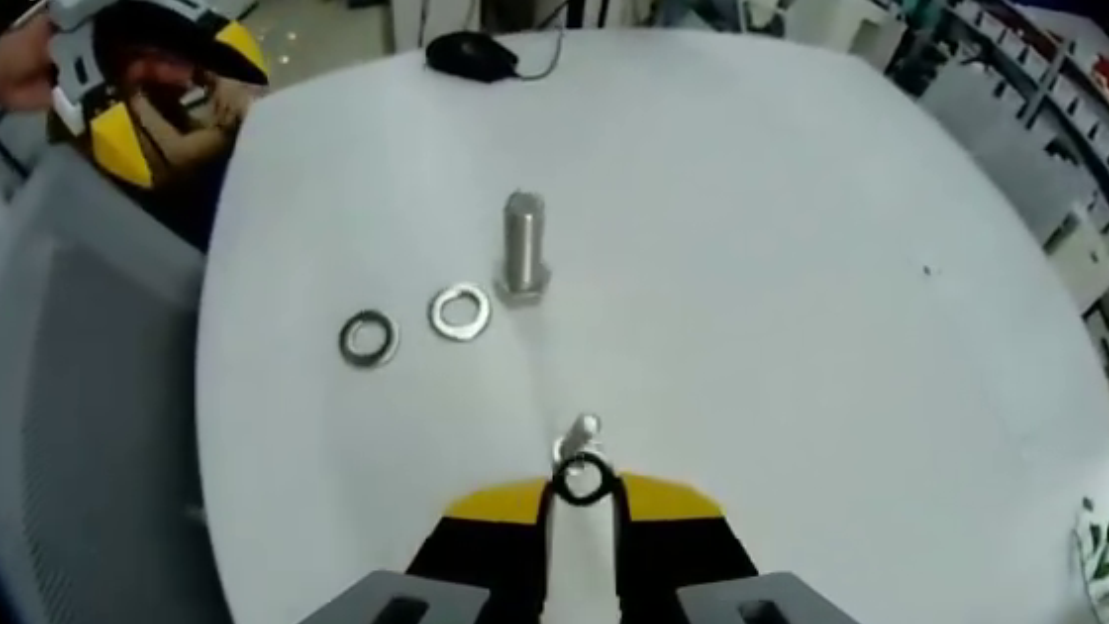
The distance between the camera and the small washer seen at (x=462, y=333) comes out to 22.4 cm.
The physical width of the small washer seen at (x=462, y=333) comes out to 3.5 cm.
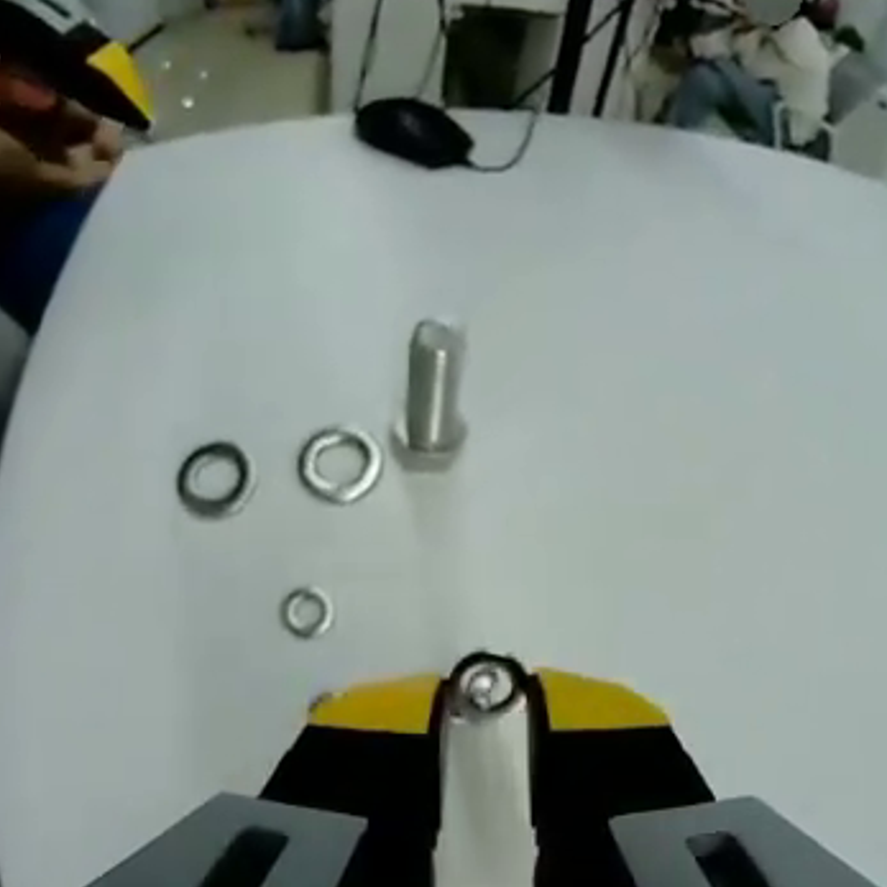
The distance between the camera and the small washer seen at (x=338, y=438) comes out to 23.3 cm.
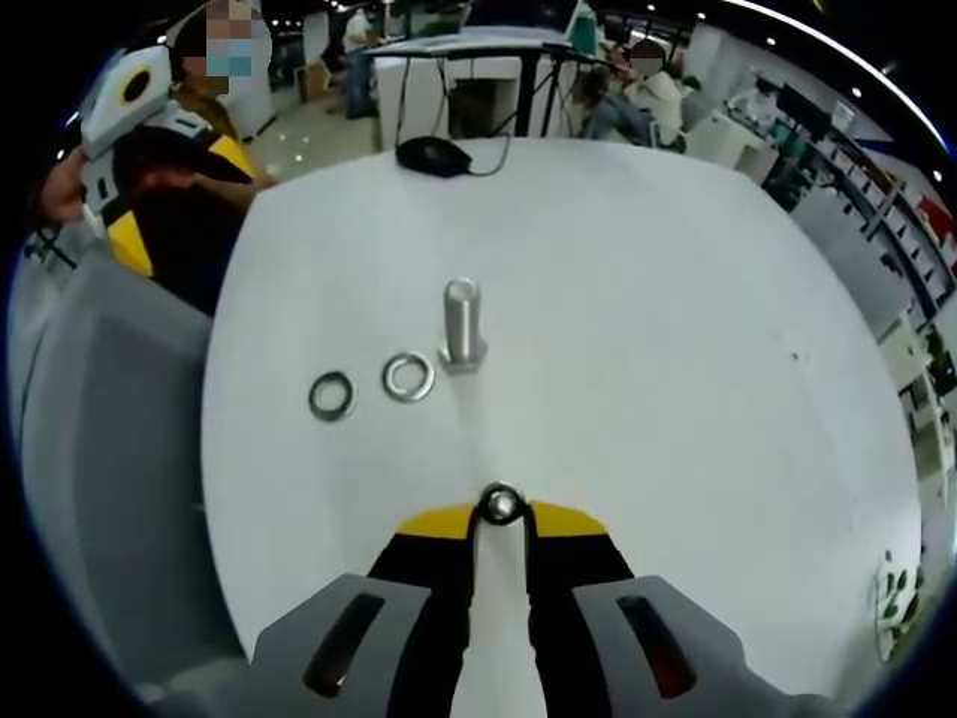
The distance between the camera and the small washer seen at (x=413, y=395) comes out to 19.9 cm.
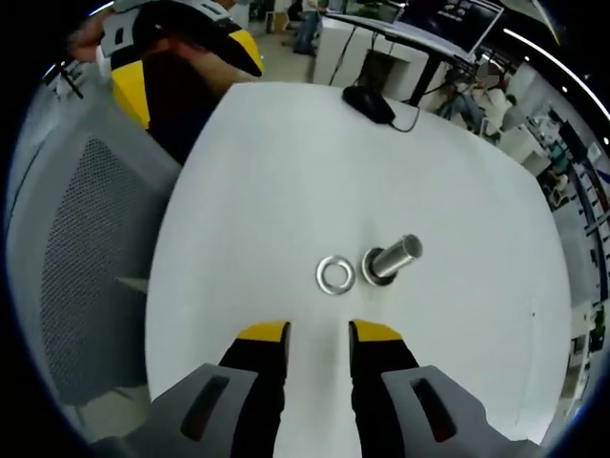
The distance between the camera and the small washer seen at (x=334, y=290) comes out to 17.2 cm.
